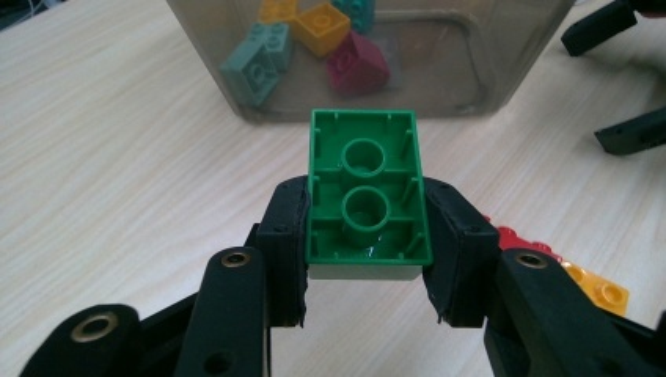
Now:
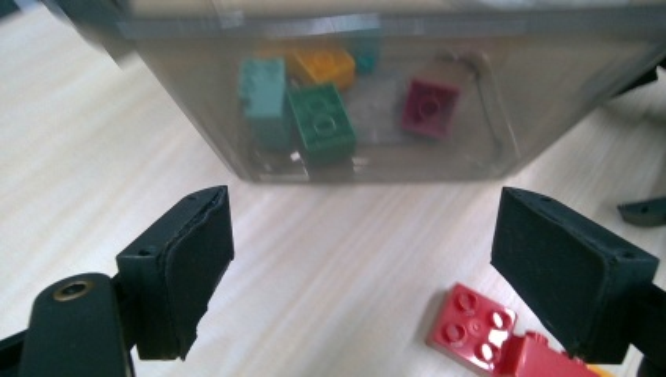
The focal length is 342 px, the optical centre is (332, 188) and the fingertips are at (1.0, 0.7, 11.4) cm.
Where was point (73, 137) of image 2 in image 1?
[101, 94]
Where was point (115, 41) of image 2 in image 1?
out of view
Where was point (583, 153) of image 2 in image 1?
[566, 95]
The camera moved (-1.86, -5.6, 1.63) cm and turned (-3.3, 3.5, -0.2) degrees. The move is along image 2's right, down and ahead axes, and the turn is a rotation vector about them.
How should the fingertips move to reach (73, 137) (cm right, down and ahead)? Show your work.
Match in image 1: (101, 94)
Lens distortion: small
Corrected for the turn = (101, 94) rotated by (3.3, -3.5, 0.2) degrees = (65, 67)
Disparity in y = 67 - 137 = -70 px
Pixels from centre = 67 - 188 = -121 px
Depth = (focal length * move down - pixels from centre * move ahead) / disparity = (342 * (-5.6) - (-121) * 1.63) / (-70) = (-1915.2 - (-197.23)) / (-70) = -1717.97 / (-70) = 24.5 cm
Right of the camera: about -18.8 cm
Down from the camera: about -3.7 cm
From the fingertips = (right, down, depth) - fingertips = (-18.8, -3.7, 24.5) - (1.0, 0.7, 11.4) = (-19.8, -4.4, 13.1) cm
If I closed now, would that point be between the fingertips? no
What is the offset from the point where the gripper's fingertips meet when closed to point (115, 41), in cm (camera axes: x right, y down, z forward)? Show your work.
Match in image 1: out of view, so can't triangulate
Estimated depth: about 10.3 cm
Right of the camera = (x - centre x) * depth / focal length = (115 - 332) * 10.3 / 342 = -6.5 cm
Down from the camera = (y - centre y) * depth / focal length = (41 - 188) * 10.3 / 342 = -4.4 cm
From the fingertips = (right, down, depth) - fingertips = (-6.5, -4.4, 10.3) - (1.0, 0.7, 11.4) = (-7.5, -5.1, -1.1) cm
If I closed now, would that point be between the fingertips? no
